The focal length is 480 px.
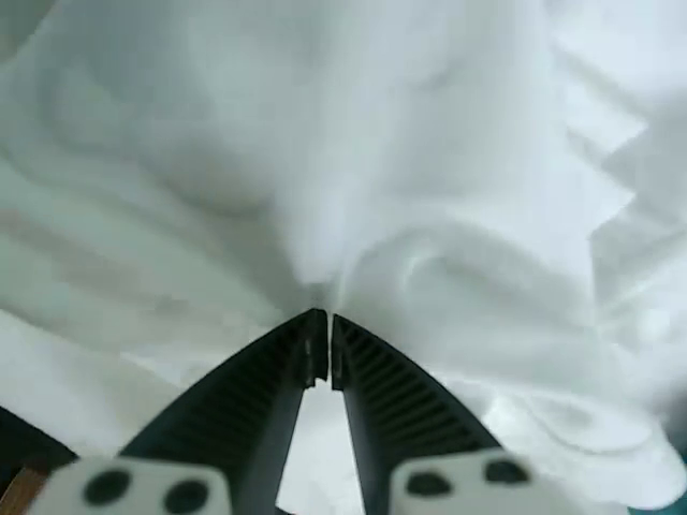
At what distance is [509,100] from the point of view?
114 mm

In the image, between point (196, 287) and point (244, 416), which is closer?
point (244, 416)

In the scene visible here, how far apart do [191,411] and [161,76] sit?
82 millimetres

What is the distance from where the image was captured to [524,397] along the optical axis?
174 millimetres

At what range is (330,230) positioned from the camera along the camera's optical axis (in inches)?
5.62

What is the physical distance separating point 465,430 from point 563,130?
76mm

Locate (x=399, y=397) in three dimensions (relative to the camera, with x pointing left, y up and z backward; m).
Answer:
(-0.009, -0.029, -0.100)

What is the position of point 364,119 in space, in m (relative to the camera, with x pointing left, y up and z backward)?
(-0.002, 0.035, -0.123)

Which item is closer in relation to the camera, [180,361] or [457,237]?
[457,237]

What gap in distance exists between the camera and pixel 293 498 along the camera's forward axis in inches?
9.43

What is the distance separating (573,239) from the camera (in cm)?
13.7

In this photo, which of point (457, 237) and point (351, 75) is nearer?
point (351, 75)

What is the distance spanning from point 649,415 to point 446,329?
8.9 cm

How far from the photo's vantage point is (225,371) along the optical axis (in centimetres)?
10.5

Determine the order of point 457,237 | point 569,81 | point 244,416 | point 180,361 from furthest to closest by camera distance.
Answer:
point 180,361 > point 457,237 > point 569,81 > point 244,416

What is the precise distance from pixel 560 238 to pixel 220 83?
0.329 feet

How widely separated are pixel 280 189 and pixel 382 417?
7.2 centimetres

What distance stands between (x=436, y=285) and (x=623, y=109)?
2.71 inches

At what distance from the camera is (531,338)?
0.160 m

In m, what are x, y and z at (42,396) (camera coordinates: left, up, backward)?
(0.140, -0.062, -0.217)

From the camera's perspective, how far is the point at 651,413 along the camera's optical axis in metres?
0.179

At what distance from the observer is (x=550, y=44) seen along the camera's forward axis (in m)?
0.107

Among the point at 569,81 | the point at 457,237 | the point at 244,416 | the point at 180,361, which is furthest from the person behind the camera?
the point at 180,361
